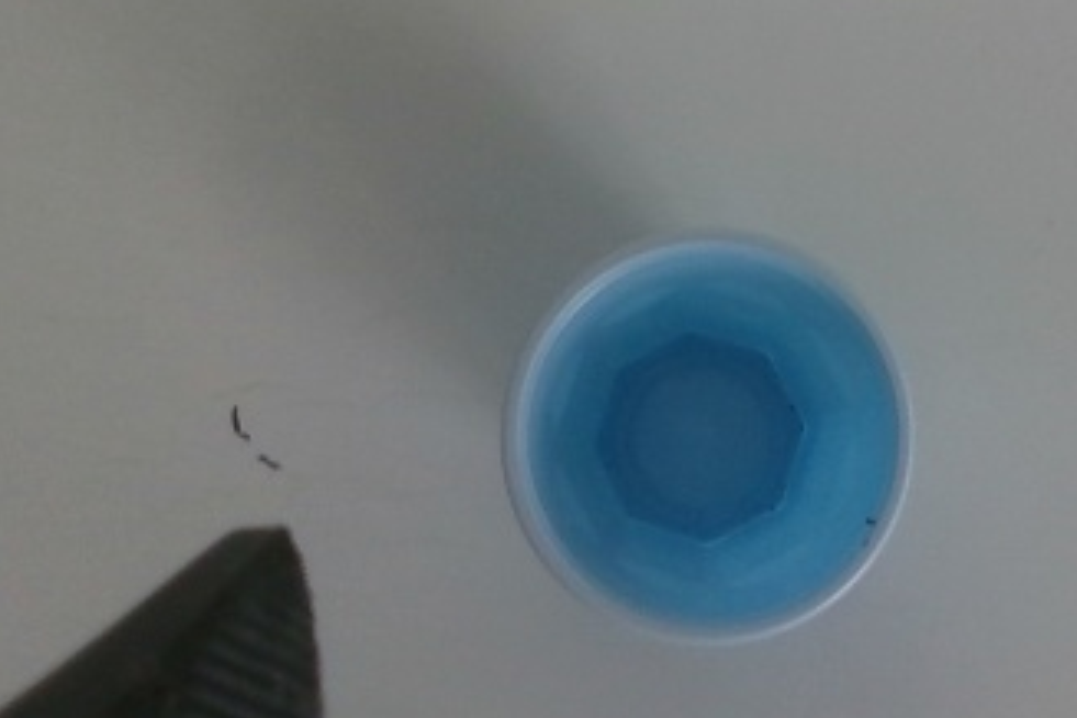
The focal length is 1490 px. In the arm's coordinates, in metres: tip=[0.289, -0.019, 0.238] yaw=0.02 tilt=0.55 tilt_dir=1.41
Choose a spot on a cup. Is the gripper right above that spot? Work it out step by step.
Cup: at (706, 436)
Where the gripper would land: (664, 549)
Offset right in the picture ~ 0.011 m
Offset up in the picture ~ 0.025 m
Picture right, in the arm's axes = (cos(yaw), sin(yaw)) = (cos(0.02), sin(0.02)) = (1.000, 0.020)
Picture up, in the arm's axes = (-sin(yaw), cos(yaw)) = (-0.020, 1.000)
Move = offset right * picture right + offset up * picture up = 0.011 * (1.000, 0.020) + 0.025 * (-0.020, 1.000) = (0.010, 0.025) m
Goal = tip + move = (0.289, -0.019) + (0.010, 0.025) = (0.299, 0.006) m
Distance to move = sqrt(0.010**2 + 0.025**2) = 0.027 m
Lined up (within 0.02 m)? 0.027 >= 0.02, so no
